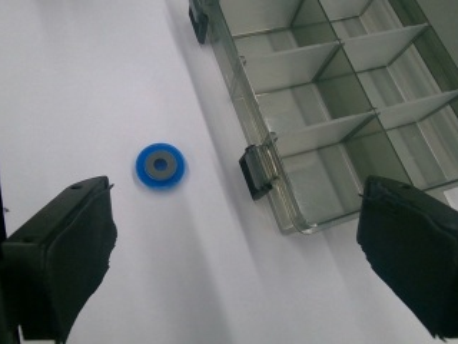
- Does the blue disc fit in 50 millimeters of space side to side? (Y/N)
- Y
